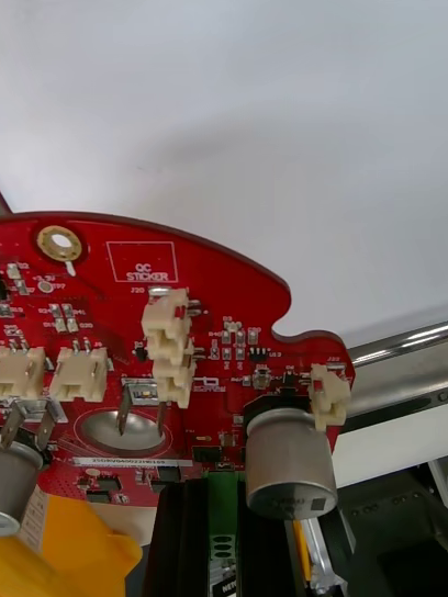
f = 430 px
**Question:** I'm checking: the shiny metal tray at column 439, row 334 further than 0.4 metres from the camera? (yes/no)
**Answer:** no

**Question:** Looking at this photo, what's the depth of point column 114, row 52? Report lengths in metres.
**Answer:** I'd estimate 0.121 metres.

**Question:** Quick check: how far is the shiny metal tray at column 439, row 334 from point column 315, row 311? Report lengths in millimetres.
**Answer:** Around 61 millimetres, point to point.

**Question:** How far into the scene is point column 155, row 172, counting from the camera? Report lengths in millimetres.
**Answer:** It's about 143 millimetres away.

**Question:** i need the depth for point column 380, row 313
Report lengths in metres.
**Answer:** About 0.196 metres.

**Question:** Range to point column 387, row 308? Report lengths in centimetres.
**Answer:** Depth: 19.5 centimetres.

